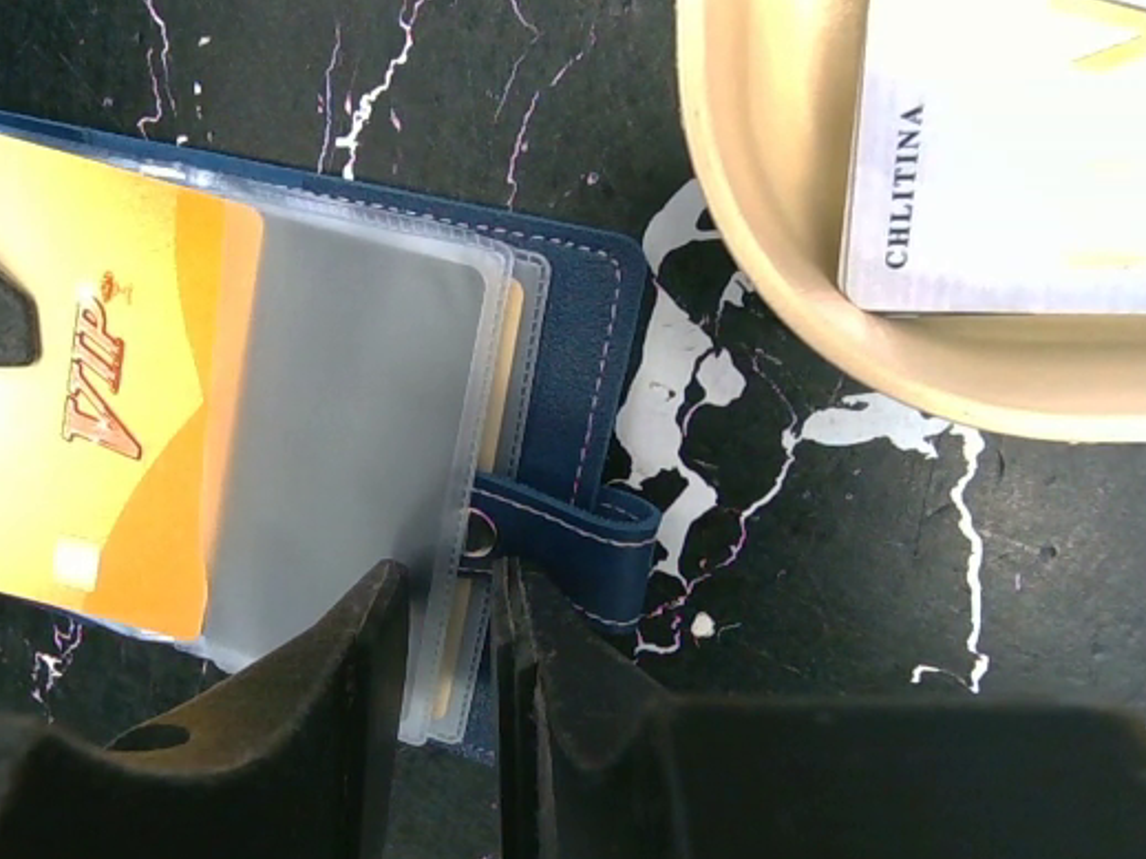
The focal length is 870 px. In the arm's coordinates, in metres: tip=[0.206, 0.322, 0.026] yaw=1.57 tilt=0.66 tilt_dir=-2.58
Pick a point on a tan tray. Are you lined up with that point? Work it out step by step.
Tan tray: at (771, 9)
Spot straight below the gripper: (452, 570)
Gap right in the picture ≈ 0.044 m
Gap up in the picture ≈ 0.086 m
Picture right, in the arm's axes = (cos(yaw), sin(yaw)) = (cos(1.57), sin(1.57)) = (0.001, 1.000)
Picture up, in the arm's axes = (-sin(yaw), cos(yaw)) = (-1.000, 0.001)
Move = gap right × picture right + gap up × picture up = 0.044 × (0.001, 1.000) + 0.086 × (-1.000, 0.001) = (-0.086, 0.044) m
Goal = tip + move = (0.206, 0.322) + (-0.086, 0.044) = (0.120, 0.366) m
Length of the move = √((-0.086)² + 0.044²) = 0.097 m
Lined up (within 0.02 m)? 0.097 ≥ 0.02, so no
